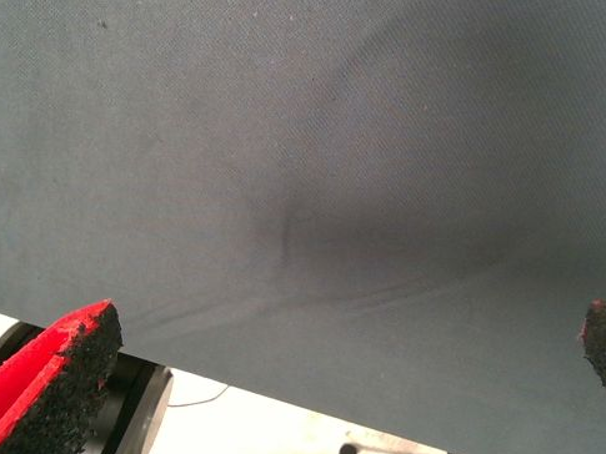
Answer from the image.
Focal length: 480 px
### Calculate the distance from the spot at (315, 76) to the spot at (149, 28). Report lengths in m. No need to be exact.
Just about 0.05 m.

### Calculate the distance from the spot at (238, 343) to the spot at (56, 422). Report lengths in m. No need to be exact.
Just about 0.15 m.

### Calculate the distance from the spot at (15, 434) to the spot at (426, 8). Report lengths in m. No need to be exact.
Just about 0.14 m.

### From the camera, how far is the spot at (315, 76)? Report lengths in m. No need to be exact.
The spot at (315, 76) sits about 0.15 m away.

